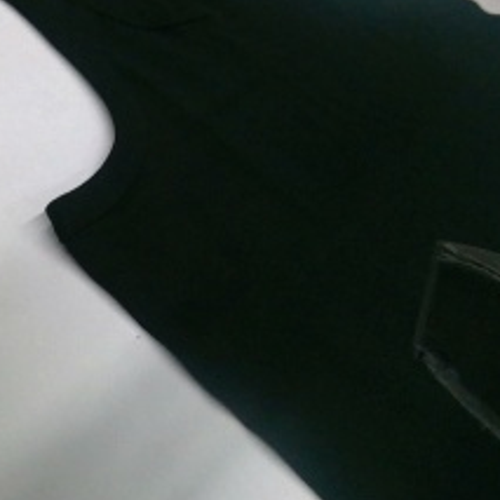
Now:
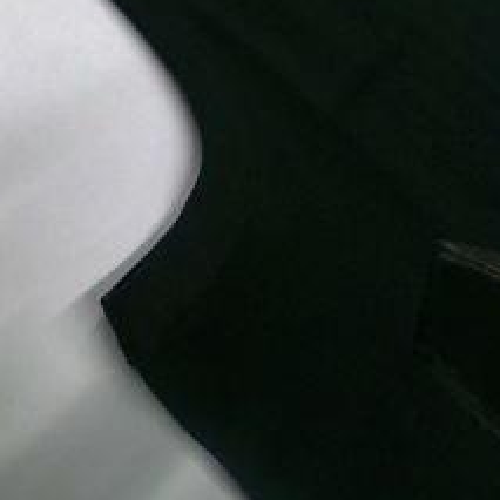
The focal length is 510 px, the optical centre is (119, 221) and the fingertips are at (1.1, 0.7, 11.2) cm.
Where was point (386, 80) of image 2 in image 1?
[244, 100]
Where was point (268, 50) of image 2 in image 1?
[166, 84]
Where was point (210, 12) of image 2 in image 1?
[130, 65]
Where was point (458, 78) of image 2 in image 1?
[296, 98]
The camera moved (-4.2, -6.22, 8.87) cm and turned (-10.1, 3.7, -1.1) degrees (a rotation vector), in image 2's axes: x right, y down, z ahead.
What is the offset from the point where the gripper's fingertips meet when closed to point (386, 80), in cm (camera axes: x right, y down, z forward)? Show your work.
In image 1: (244, 100)
Lens distortion: small
Corrected for the turn = (244, 100) rotated by (10.1, -3.7, 1.1) degrees = (219, 5)
Disparity in x = 219 - 386 = -167 px
Pixels from centre = 219 - 119 = 100 px
Depth = (focal length · move right - pixels from centre · move ahead) / disparity = (510 · (-4.2) - 100 · 8.87) / (-167) = (-2142 - 887) / (-167) = -3029 / (-167) = 18.1 cm
Right of the camera = (x - centre x) · depth / focal length = (386 - 119) · 18.1 / 510 = 9.5 cm
Down from the camera = (y - centre y) · depth / focal length = (80 - 221) · 18.1 / 510 = -5.0 cm
Offset = (right, down, depth) - fingertips = (9.5, -5.0, 18.1) - (1.1, 0.7, 11.2) = (8.4, -5.7, 6.9) cm
Would closing now pinch that exact spot? no
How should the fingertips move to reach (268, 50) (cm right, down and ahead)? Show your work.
In image 1: (166, 84)
Lens distortion: small
Corrected for the turn = (166, 84) rotated by (10.1, -3.7, 1.1) degrees = (139, -17)
Disparity in x = 139 - 268 = -129 px
Pixels from centre = 139 - 119 = 20 px
Depth = (focal length · move right - pixels from centre · move ahead) / disparity = (510 · (-4.2) - 20 · 8.87) / (-129) = (-2142 - 177.4) / (-129) = -2319.4 / (-129) = 18.0 cm
Right of the camera = (x - centre x) · depth / focal length = (268 - 119) · 18.0 / 510 = 5.3 cm
Down from the camera = (y - centre y) · depth / focal length = (50 - 221) · 18.0 / 510 = -6.0 cm
Offset = (right, down, depth) - fingertips = (5.3, -6.0, 18.0) - (1.1, 0.7, 11.2) = (4.2, -6.7, 6.8) cm
Would closing now pinch that exact spot? no
